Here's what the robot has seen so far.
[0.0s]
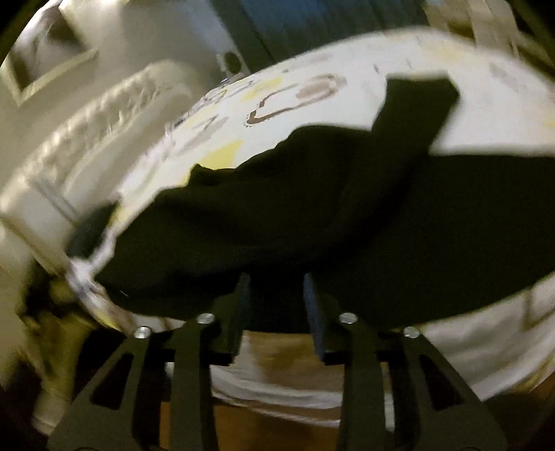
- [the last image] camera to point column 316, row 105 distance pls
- ~38.1 cm
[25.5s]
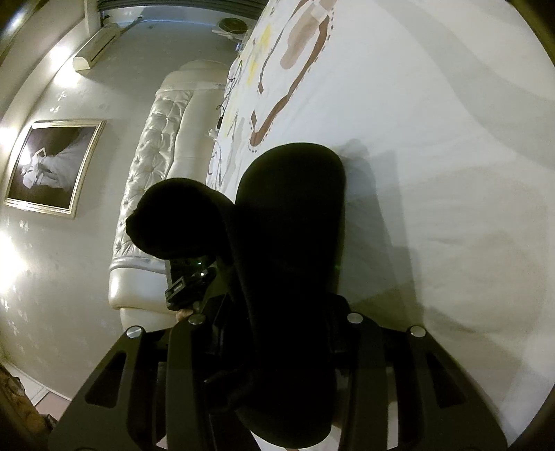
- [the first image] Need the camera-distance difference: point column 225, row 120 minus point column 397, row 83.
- ~33.9 cm
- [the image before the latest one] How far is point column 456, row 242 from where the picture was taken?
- ~11.3 cm
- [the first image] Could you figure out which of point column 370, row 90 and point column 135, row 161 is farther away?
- point column 135, row 161
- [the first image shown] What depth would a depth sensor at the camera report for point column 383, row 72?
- ~37.4 cm
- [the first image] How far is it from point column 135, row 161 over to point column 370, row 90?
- ~119.5 cm
